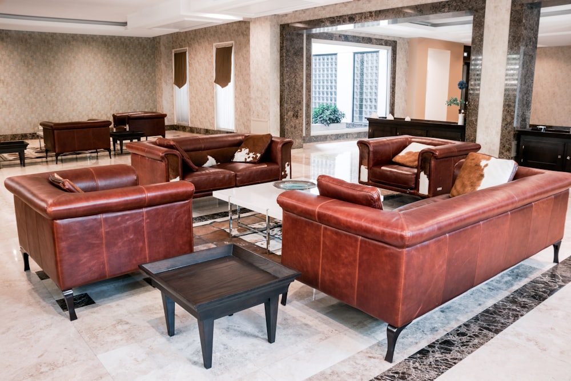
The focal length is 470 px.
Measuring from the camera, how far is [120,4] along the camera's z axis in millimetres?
9984

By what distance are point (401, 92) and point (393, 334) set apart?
12.2 m

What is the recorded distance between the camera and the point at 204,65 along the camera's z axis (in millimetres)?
12852

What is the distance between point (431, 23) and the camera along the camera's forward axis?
37.1ft

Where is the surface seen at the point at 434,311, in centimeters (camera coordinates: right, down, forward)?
(95, 77, 301)

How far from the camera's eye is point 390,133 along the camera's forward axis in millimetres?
9336

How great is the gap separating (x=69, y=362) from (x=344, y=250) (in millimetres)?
1551

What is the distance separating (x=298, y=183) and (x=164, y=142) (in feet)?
5.39

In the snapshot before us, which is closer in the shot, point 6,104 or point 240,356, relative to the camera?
point 240,356

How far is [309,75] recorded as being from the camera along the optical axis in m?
11.1

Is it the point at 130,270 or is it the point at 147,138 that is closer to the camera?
the point at 130,270

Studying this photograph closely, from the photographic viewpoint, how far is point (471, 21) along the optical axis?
1035cm

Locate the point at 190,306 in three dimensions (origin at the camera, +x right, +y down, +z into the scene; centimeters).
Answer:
(-45, 55, 223)

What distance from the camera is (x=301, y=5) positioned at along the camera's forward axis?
27.2 feet

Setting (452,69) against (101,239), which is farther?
(452,69)

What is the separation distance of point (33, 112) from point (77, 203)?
11717mm

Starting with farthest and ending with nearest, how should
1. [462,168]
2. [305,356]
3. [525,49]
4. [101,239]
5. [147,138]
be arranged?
[147,138], [525,49], [462,168], [101,239], [305,356]

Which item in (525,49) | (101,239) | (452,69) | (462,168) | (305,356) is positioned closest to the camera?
(305,356)

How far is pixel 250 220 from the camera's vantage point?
4.98m

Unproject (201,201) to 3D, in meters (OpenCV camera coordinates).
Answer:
(-1.06, 0.14, 5.97)

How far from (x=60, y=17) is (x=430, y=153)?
33.5 feet

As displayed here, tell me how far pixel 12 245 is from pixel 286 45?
23.9 ft

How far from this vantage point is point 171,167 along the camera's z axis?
5.13m
